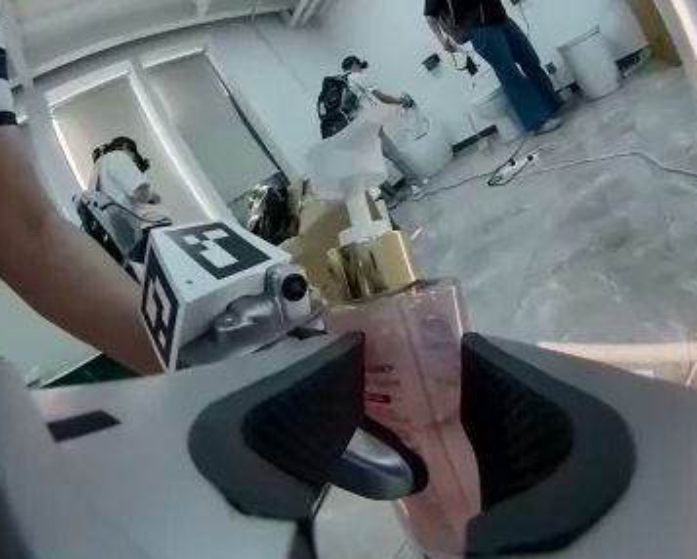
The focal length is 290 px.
Estimate how far from the lens pixel (x=444, y=196) is. I need it in m. No need to be exact. Answer in a sentence. Answer: That's 1.9 m.
how far away is pixel (x=444, y=196) from pixel (x=635, y=106)
I need it in m. No need to be exact. Answer in a sentence. Answer: I get 1.3 m.
Pixel (x=217, y=141) vs pixel (x=625, y=14): is the first one farther from the camera? Write 1 for yes and 0 for no. Answer: 1
Is pixel (x=414, y=219) farther from the camera than pixel (x=635, y=106)? Write 1 for yes and 0 for no. Answer: 1
Measure how far pixel (x=414, y=219) and pixel (x=625, y=14) are from each other. I need it in m. No need to be exact. Tell me briefly. Answer: Around 2.5 m, point to point.
Depth reading at pixel (x=246, y=280), in m? No need to be exact. Answer in a sentence. Answer: The depth is 0.2 m.
camera to pixel (x=592, y=112) distance pls
I need it in m. No need to be exact. Answer in a sentence. Answer: Its depth is about 1.2 m.
